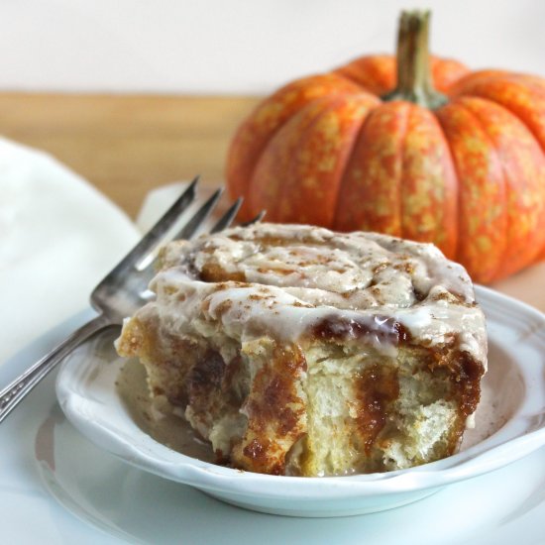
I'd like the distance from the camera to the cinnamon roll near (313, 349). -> I'd estimate 0.323 meters.
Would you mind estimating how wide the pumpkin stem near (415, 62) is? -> I'd put it at 0.013 meters.
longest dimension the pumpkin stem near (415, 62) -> around 0.038 meters
